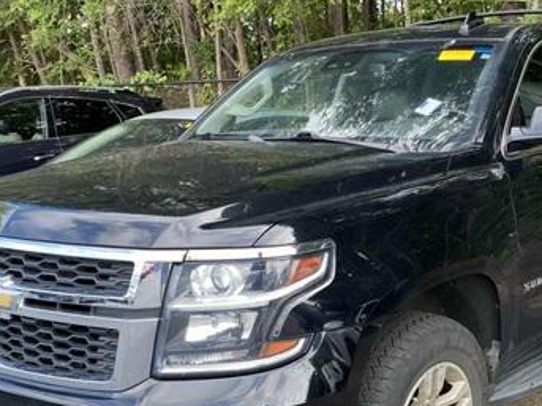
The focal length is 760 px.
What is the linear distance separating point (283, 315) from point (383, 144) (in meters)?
1.20

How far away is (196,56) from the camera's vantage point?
1757cm

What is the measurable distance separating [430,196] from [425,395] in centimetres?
71

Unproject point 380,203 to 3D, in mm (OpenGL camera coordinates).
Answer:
(365, 0, -2530)

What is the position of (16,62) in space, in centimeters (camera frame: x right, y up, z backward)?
(-700, 385, -2215)

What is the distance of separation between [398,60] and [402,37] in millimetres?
253

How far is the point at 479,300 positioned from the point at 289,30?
13.0 m

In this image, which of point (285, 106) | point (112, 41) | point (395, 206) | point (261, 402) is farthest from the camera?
point (112, 41)

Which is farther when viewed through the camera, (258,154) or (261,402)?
(258,154)

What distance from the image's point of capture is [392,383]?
7.91 feet

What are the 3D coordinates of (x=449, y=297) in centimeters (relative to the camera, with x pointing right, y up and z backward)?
(68, -36, -283)

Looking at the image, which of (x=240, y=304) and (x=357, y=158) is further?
(x=357, y=158)

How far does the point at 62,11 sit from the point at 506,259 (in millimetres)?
14808

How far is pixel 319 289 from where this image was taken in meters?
2.26

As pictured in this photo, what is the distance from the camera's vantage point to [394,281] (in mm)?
2441

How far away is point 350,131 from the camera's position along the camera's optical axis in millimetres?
3359

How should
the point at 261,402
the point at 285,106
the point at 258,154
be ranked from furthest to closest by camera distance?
1. the point at 285,106
2. the point at 258,154
3. the point at 261,402

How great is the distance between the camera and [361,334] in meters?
2.32

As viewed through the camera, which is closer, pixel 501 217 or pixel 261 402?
pixel 261 402

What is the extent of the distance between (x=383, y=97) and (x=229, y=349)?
5.51ft

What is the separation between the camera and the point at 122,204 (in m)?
2.44

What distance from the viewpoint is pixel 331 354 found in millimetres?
2236

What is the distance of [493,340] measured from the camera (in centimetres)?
308
